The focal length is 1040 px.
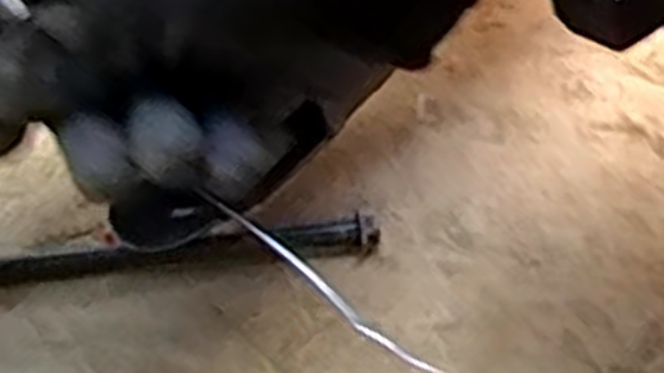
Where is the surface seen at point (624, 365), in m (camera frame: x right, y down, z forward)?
(0.107, 0.066, 0.372)

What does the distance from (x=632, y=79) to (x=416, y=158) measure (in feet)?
0.450

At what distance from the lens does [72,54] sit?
0.258 meters

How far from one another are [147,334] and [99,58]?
151 millimetres

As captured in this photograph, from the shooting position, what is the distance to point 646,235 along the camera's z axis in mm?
424

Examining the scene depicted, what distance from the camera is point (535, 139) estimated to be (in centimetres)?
48.0

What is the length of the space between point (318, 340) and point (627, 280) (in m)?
0.126

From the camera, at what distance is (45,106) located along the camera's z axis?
271 millimetres

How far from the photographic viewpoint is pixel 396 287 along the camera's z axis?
403mm

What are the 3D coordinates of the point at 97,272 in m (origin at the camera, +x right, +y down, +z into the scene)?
(-0.088, 0.033, 0.405)

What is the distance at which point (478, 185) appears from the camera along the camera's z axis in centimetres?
45.3

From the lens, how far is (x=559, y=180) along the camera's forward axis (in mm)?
457

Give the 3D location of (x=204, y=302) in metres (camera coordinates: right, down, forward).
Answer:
(-0.047, 0.044, 0.395)

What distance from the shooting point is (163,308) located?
0.393 metres

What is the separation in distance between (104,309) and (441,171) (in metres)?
0.157

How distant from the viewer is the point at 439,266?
413mm

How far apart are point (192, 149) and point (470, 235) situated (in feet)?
0.654

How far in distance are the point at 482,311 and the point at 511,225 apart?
53mm
